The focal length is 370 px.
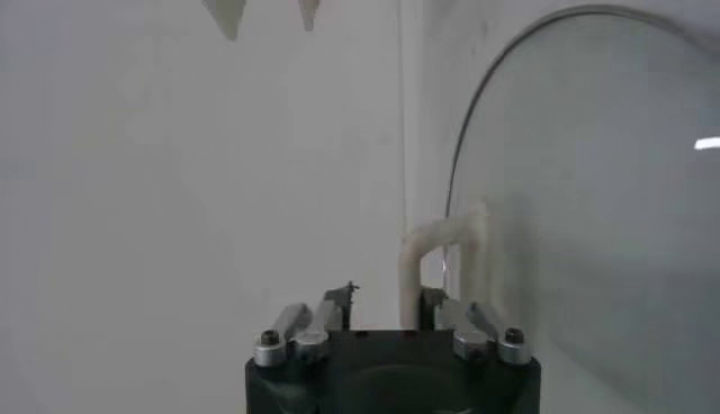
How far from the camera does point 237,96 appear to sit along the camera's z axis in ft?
1.762

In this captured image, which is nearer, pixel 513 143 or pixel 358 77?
pixel 513 143

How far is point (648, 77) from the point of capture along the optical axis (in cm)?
12.9

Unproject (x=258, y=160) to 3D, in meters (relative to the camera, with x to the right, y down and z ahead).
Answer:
(-0.154, -0.071, 0.548)

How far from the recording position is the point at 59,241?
516 mm

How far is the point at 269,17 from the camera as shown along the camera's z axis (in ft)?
1.753

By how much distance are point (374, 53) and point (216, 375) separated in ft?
1.775

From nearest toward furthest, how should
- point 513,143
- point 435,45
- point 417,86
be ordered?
1. point 513,143
2. point 435,45
3. point 417,86

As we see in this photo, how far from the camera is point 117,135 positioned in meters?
0.517

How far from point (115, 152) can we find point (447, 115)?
0.462 metres

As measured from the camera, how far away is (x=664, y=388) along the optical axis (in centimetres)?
12.5

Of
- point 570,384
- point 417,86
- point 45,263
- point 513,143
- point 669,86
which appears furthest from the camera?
point 45,263

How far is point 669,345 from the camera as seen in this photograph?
121 millimetres

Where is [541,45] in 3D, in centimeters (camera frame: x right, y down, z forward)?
(9.4, -8.5, 19.1)

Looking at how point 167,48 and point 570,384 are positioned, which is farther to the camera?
point 167,48

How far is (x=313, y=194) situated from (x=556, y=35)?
423 millimetres

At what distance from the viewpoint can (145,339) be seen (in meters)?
0.541

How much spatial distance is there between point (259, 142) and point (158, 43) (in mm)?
193

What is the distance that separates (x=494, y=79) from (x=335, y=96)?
343mm

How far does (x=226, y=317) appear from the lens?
55.6 cm

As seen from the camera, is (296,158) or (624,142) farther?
(296,158)

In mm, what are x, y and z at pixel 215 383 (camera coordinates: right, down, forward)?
(-223, 265, 559)

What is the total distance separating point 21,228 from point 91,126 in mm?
171
